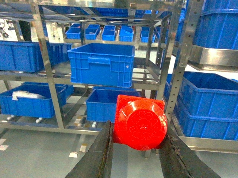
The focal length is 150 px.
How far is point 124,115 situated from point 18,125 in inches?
51.21

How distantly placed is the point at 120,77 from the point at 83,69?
0.183 m

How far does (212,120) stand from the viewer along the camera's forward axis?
872 mm

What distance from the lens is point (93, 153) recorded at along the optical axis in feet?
0.229

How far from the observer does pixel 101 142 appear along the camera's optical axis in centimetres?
7.5

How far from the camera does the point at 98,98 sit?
142.5cm

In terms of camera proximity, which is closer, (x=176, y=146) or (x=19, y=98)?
(x=176, y=146)

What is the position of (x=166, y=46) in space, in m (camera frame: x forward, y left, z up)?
(0.757, -0.236, 0.239)

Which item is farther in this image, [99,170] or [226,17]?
[226,17]

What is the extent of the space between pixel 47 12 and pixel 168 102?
940mm

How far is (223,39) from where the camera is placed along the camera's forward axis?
2.071 feet

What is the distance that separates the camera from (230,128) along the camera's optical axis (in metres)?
0.892

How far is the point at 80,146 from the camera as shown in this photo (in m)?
1.293

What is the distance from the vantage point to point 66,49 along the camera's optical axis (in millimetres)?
1377

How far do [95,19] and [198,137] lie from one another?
1.140 meters

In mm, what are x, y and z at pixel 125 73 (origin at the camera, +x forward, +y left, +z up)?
(724, -23, 92)

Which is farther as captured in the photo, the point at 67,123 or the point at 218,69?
the point at 67,123

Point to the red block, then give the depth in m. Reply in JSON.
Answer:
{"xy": [139, 122], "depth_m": 0.078}
